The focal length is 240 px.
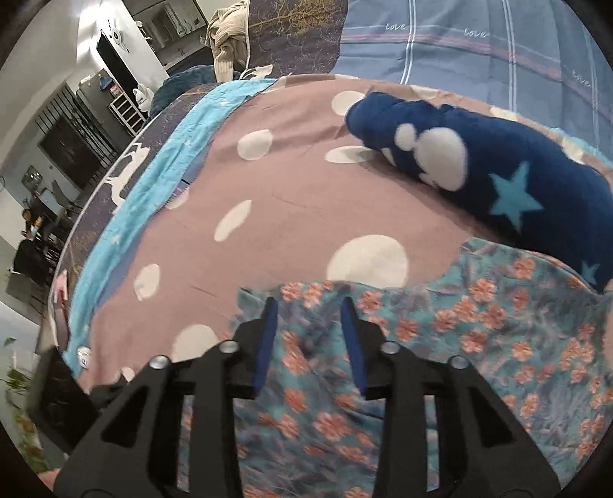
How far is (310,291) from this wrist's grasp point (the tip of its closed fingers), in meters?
0.044

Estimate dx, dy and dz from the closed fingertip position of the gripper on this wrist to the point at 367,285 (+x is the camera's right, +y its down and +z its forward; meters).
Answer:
(0.047, -0.003, 0.047)

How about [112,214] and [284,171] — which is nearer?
[284,171]

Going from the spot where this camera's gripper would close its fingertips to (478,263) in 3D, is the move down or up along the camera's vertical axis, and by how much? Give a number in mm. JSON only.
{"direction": "up", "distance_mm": 21}

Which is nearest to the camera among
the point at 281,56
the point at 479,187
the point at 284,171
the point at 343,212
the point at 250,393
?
the point at 250,393

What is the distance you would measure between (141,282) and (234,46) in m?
1.088

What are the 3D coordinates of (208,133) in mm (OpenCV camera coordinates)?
(-214, -240, 444)

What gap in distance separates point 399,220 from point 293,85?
0.427 meters

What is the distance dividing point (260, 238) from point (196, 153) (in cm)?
31.4

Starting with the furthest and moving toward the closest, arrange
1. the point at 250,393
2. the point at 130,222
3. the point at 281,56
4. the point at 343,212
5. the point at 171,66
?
1. the point at 171,66
2. the point at 281,56
3. the point at 130,222
4. the point at 343,212
5. the point at 250,393

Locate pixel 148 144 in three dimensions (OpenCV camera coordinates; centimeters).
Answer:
(-46.1, -28.5, 53.1)

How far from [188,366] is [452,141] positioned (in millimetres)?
231

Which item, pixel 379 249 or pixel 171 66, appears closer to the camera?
pixel 379 249

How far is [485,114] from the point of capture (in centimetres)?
32.3

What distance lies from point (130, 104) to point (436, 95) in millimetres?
4299

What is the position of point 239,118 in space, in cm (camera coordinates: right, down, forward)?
(-14.2, -26.5, 43.8)

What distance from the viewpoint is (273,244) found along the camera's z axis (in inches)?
9.62

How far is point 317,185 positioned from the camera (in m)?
0.275

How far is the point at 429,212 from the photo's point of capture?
8.01 inches

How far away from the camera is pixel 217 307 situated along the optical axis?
225mm

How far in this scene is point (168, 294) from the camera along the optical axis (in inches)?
10.47

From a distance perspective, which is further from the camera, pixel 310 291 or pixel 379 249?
pixel 379 249

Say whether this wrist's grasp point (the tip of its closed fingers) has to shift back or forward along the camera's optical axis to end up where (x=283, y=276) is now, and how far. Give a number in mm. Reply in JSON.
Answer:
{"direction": "forward", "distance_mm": 89}

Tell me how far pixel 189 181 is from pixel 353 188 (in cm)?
33.5

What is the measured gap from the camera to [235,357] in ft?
0.236

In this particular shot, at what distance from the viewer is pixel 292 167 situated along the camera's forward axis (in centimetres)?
32.3

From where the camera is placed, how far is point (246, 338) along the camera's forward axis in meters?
0.085
